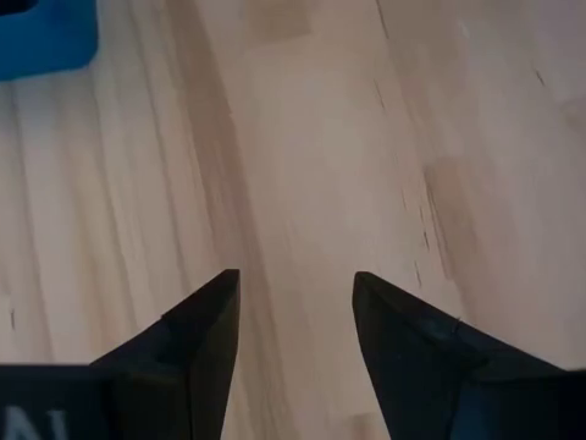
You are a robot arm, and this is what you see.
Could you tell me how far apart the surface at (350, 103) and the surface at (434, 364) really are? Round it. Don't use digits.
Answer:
twenty-two centimetres
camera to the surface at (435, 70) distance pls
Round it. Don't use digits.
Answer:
twenty-six centimetres
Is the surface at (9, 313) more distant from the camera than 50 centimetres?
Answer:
nope
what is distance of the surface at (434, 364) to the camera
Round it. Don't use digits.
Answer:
seven centimetres
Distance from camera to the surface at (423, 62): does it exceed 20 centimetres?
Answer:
yep
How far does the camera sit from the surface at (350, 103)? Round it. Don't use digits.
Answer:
twenty-six centimetres
